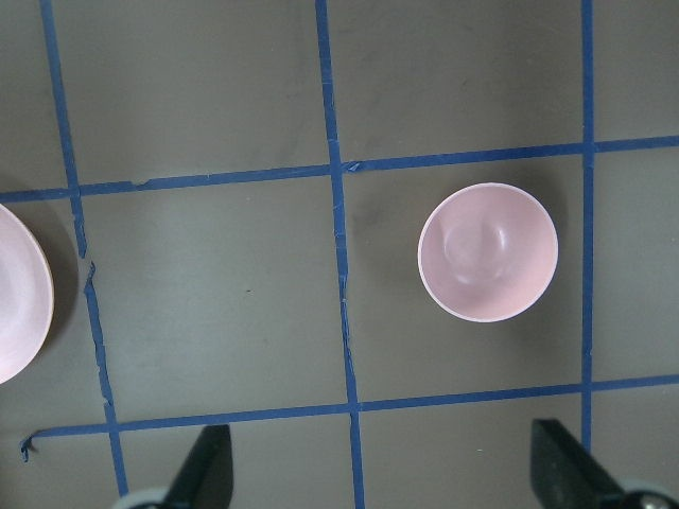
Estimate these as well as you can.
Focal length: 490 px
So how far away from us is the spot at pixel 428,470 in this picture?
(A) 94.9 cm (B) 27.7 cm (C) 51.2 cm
C
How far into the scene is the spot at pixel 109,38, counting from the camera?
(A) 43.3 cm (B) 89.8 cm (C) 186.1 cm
A
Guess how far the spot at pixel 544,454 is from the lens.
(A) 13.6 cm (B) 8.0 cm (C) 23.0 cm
A
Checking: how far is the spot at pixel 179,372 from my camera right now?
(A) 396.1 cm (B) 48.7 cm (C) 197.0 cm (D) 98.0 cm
B
